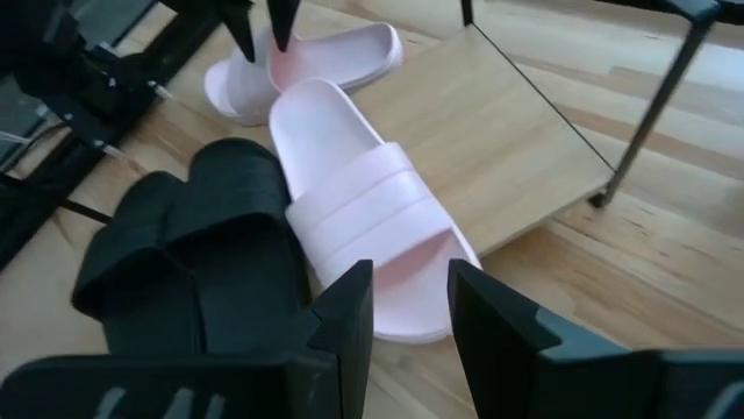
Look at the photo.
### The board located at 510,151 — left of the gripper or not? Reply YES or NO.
NO

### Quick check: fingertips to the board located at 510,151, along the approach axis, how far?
Close to 19.6 cm.

